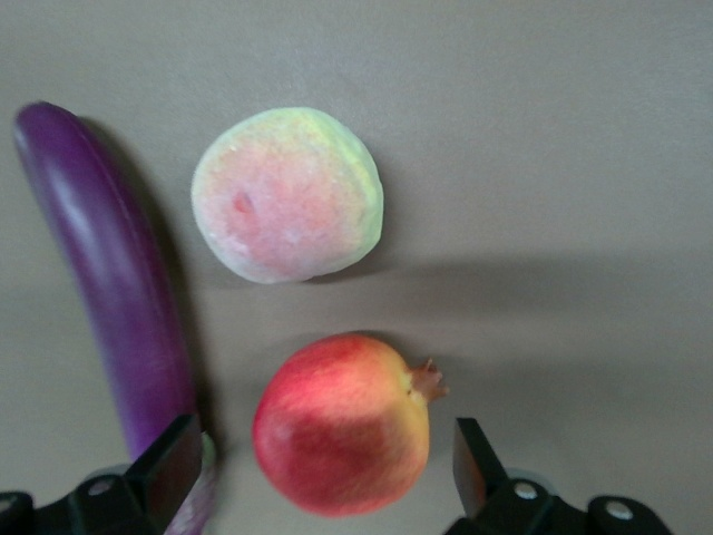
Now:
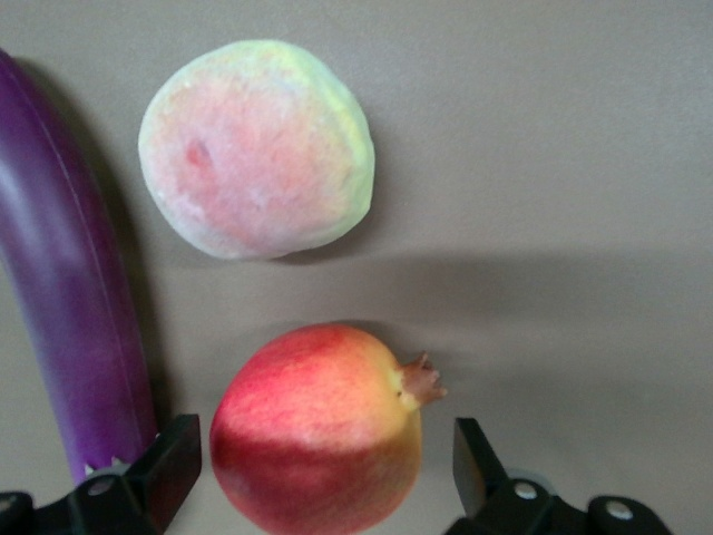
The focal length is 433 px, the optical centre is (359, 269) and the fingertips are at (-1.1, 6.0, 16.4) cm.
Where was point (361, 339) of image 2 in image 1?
[376, 347]
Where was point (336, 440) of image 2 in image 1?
[358, 431]
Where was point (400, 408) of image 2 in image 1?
[410, 404]
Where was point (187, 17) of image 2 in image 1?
[221, 77]
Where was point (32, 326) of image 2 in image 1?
[101, 341]
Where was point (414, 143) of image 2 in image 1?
[416, 177]
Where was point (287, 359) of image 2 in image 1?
[316, 365]
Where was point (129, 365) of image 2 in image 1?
[179, 373]
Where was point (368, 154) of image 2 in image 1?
[378, 195]
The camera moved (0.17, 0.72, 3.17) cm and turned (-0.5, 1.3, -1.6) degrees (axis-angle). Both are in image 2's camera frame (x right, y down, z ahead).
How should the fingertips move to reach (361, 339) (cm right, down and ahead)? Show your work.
Same point in image 1: (376, 347)
Lens distortion: small
Without the rotation = (376, 347) rotated by (0.5, -1.3, 1.6) degrees = (364, 343)
Disparity in y = 343 - 339 = 4 px, too small to triangulate
Estimated depth ≈ 15.9 cm
Right of the camera = (x - centre x) × depth / focal length = (361 - 359) × 15.9 / 433 = 0.1 cm
Down from the camera = (y - centre y) × depth / focal length = (339 - 269) × 15.9 / 433 = 2.6 cm
From the fingertips = (right, down, depth) - fingertips = (0.1, 2.6, 15.9) - (-1.1, 6.0, 16.4) = (1.2, -3.4, -0.5) cm
Between the fingers? no
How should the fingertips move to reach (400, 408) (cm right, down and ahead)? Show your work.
Same point in image 1: (410, 404)
Lens distortion: small
Without the rotation = (410, 404) rotated by (0.5, -1.3, 1.6) degrees = (396, 401)
Disparity in y = 401 - 408 = -7 px, too small to triangulate
Estimated depth ≈ 14.8 cm
Right of the camera = (x - centre x) × depth / focal length = (400 - 359) × 14.8 / 433 = 1.4 cm
Down from the camera = (y - centre y) × depth / focal length = (408 - 269) × 14.8 / 433 = 4.8 cm
From the fingertips = (right, down, depth) - fingertips = (1.4, 4.8, 14.8) - (-1.1, 6.0, 16.4) = (2.5, -1.2, -1.6) cm
Between the fingers? maybe
